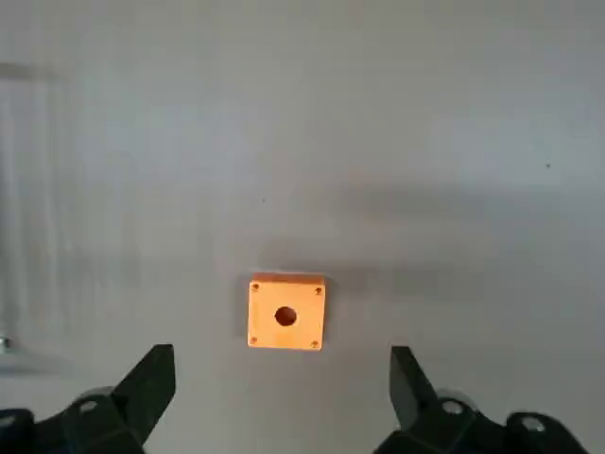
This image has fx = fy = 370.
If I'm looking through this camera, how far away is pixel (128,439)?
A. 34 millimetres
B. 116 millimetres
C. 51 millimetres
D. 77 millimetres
D
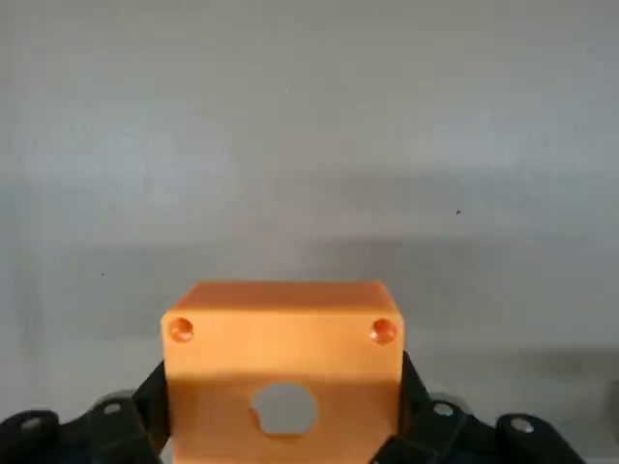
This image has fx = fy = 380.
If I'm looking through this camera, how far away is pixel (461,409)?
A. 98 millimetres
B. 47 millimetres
A
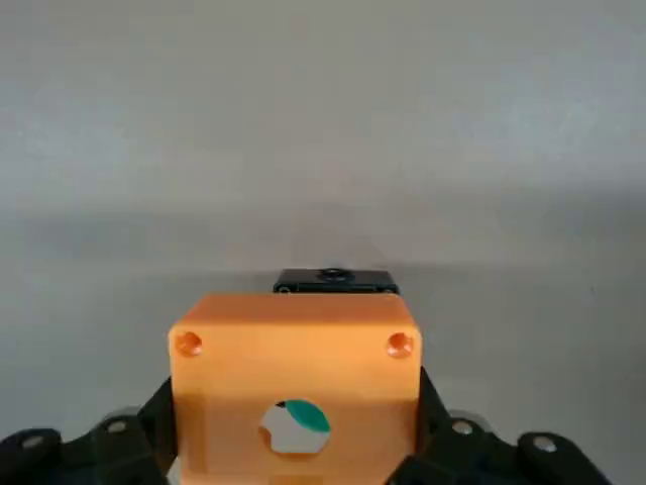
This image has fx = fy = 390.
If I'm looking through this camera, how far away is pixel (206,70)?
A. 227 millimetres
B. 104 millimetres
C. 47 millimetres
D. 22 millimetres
A
